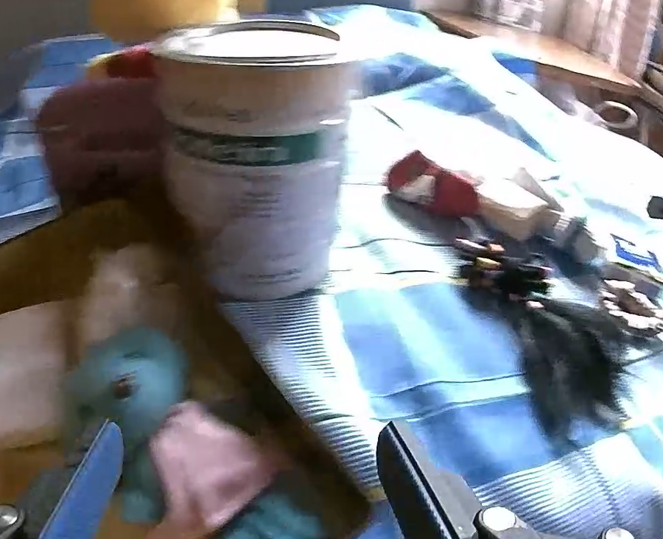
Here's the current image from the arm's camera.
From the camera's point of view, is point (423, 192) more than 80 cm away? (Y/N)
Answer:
N
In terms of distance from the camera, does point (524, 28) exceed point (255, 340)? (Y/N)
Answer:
Y
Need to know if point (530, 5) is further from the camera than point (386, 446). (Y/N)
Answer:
Y
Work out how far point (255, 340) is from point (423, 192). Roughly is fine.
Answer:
Approximately 21 cm.
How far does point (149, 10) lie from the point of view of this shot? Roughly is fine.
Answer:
25 cm, roughly.
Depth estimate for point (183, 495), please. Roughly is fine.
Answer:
Looks like 17 cm.
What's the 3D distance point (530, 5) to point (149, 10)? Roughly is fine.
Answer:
It's about 153 cm.
